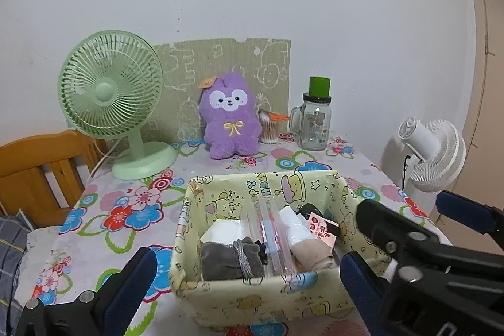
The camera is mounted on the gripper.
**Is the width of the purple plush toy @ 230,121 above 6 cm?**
Yes

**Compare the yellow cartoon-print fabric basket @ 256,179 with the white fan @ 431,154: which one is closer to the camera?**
The yellow cartoon-print fabric basket is closer to the camera.

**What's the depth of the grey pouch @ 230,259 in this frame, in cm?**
Looks like 17.4 cm.

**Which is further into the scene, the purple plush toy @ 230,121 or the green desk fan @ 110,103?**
Farther: the purple plush toy

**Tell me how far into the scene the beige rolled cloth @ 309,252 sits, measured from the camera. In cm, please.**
Approximately 19.6 cm.

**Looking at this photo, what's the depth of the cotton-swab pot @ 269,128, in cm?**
The depth is 56.3 cm.

